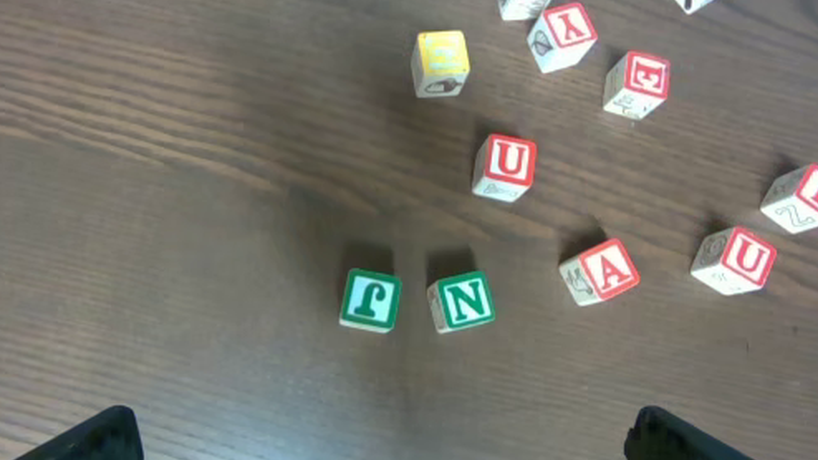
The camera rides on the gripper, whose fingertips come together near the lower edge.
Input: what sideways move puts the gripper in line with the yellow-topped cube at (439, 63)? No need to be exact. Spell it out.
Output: Thirty-eight millimetres to the right
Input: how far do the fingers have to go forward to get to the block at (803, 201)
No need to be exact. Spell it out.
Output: Two hundred fifty-two millimetres
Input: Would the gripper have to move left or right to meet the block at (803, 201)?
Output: Right
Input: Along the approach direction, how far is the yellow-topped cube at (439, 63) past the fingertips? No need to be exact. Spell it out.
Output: Two hundred eighty-eight millimetres
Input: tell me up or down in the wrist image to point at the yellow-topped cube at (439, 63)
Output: Up
